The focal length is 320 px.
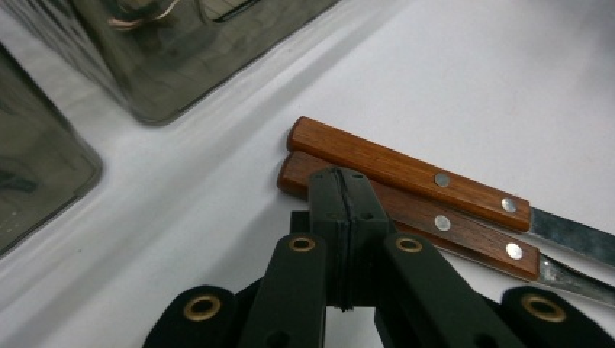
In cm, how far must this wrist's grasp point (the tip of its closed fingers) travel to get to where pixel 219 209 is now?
4.3

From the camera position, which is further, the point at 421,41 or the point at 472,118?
the point at 421,41

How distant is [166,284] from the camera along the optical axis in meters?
0.101

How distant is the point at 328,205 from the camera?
81mm

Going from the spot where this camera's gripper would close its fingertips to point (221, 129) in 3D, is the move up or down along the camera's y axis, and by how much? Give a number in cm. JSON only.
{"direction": "up", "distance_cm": 2.5}

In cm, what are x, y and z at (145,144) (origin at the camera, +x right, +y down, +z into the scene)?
(-6.4, -1.2, 12.5)

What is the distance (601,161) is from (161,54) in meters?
0.195

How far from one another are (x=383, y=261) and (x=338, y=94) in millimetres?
98

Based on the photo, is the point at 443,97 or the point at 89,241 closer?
the point at 89,241

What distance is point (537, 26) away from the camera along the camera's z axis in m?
0.195

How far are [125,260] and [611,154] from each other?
0.214 meters

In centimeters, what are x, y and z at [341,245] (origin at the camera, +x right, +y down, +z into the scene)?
(0.8, 1.7, 7.5)

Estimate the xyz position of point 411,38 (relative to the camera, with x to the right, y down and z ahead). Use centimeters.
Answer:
(5.9, -7.6, 17.6)

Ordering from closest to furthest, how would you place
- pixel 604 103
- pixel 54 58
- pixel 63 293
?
pixel 63 293 → pixel 54 58 → pixel 604 103

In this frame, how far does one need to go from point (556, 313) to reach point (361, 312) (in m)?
0.053

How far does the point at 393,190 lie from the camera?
0.117 m

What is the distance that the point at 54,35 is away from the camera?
12.0 centimetres

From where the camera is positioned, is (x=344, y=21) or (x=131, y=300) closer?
(x=131, y=300)

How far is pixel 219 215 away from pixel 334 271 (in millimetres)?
56

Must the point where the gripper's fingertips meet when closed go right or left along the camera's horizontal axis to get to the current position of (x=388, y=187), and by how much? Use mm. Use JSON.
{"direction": "right", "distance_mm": 20}

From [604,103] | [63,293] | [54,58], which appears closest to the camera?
[63,293]

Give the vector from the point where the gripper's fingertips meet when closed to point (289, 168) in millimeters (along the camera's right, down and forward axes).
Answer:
(-17, -8, 3)

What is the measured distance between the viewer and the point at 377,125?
142 millimetres

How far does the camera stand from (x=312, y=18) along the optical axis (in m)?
0.170

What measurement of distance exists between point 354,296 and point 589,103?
0.178 metres

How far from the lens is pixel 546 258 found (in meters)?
0.112

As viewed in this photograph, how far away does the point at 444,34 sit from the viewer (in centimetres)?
18.1
